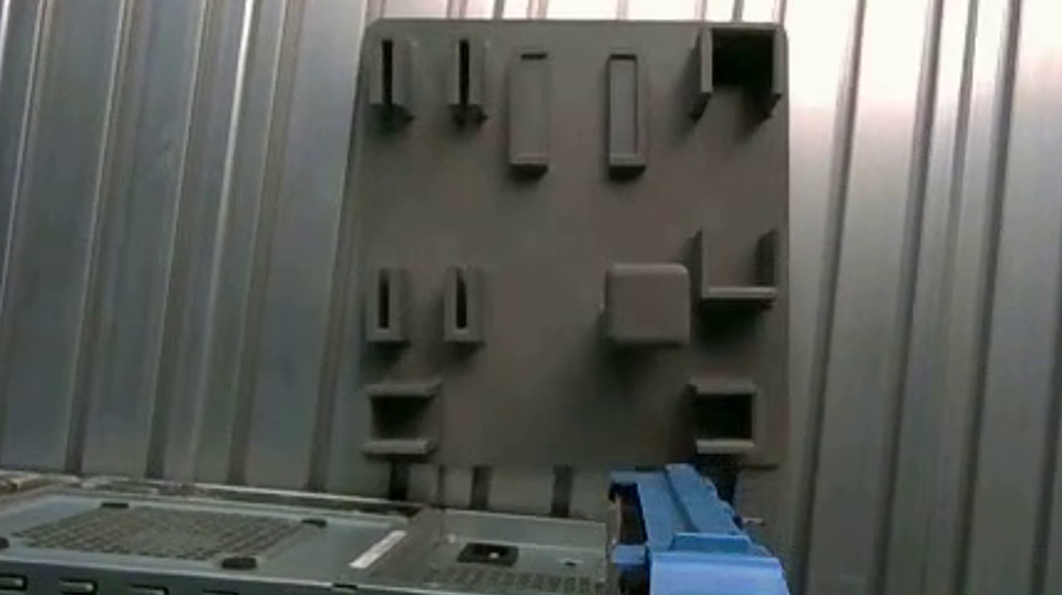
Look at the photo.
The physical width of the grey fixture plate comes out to 21.7 cm.
